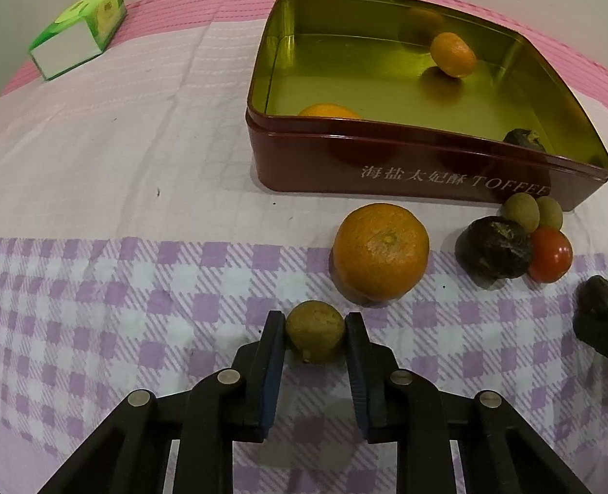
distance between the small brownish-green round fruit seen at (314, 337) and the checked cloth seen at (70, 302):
140 mm
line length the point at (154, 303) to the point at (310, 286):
77 mm
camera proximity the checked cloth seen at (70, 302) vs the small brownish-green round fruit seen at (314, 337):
The small brownish-green round fruit
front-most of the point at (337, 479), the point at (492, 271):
The point at (337, 479)
